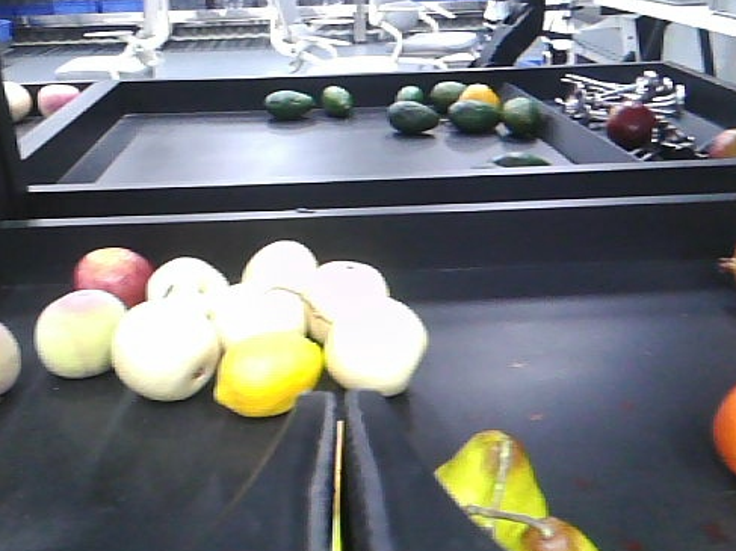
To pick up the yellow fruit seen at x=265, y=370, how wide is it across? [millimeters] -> about 83 mm
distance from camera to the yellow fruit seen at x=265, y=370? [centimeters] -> about 57.5 cm
